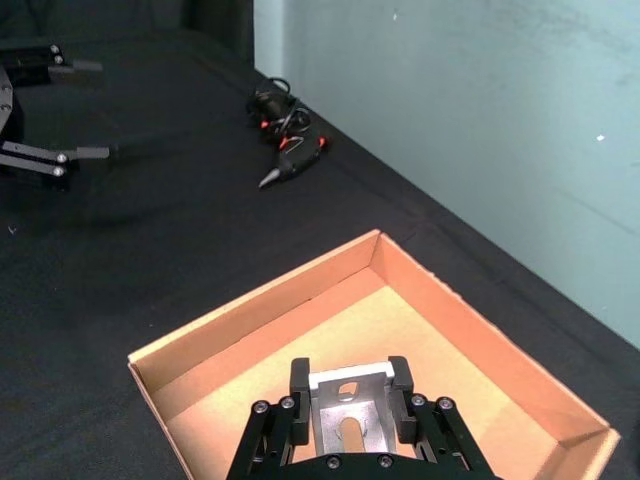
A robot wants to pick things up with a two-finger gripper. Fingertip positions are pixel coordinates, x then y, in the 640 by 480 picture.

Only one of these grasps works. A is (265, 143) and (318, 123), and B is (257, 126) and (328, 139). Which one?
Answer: A

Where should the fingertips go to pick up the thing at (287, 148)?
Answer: [[251, 127], [326, 127]]

